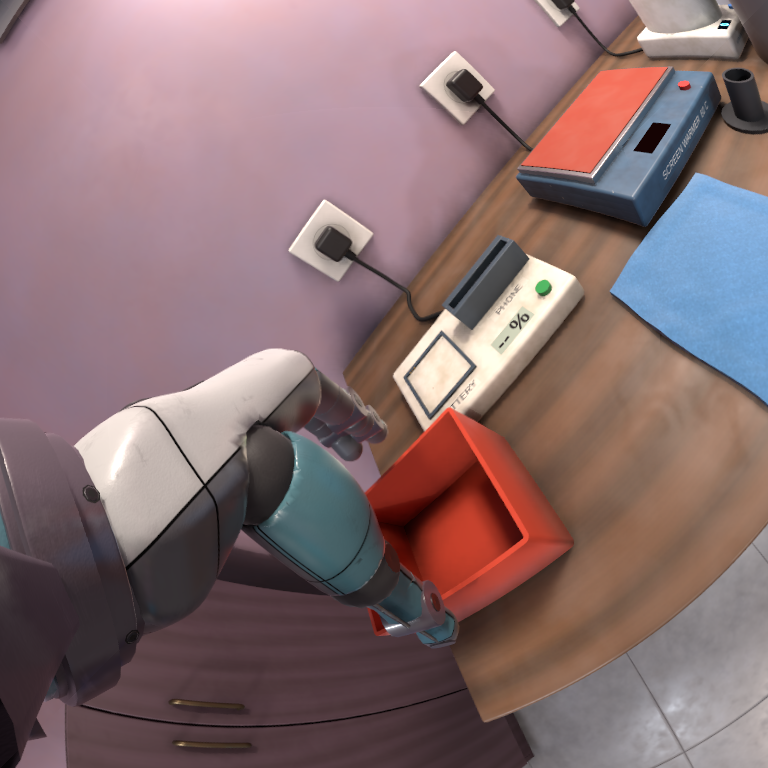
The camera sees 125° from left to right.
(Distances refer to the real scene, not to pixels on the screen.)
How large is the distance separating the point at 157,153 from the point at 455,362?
43.8cm

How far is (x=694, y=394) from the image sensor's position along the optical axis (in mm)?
163

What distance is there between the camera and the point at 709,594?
475 millimetres

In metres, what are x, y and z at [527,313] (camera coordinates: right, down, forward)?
(0.119, -0.058, 0.272)

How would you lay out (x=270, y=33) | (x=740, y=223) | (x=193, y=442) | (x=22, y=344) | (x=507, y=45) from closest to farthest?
(x=193, y=442), (x=740, y=223), (x=270, y=33), (x=507, y=45), (x=22, y=344)

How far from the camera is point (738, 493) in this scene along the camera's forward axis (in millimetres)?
119

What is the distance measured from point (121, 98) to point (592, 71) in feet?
2.273

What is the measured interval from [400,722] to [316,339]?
81.7 cm

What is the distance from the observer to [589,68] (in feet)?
1.148

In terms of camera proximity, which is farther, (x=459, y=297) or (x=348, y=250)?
(x=348, y=250)

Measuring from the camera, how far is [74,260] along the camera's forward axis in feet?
1.097

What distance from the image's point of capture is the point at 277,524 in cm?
8.9

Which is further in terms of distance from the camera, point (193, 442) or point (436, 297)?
point (436, 297)

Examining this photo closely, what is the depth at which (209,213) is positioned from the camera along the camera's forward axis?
1.233ft

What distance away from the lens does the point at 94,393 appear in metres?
0.443

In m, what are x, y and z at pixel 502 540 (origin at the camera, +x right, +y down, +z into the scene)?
(0.087, 0.114, 0.231)

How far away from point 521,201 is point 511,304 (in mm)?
185

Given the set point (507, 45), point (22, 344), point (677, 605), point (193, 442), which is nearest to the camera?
point (193, 442)

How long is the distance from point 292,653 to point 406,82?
38.99 inches

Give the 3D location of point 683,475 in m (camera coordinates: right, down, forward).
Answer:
(0.179, 0.055, 0.152)

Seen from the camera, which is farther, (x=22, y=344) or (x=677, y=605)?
(x=22, y=344)

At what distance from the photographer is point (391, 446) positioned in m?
0.384

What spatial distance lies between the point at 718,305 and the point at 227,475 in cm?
28.5
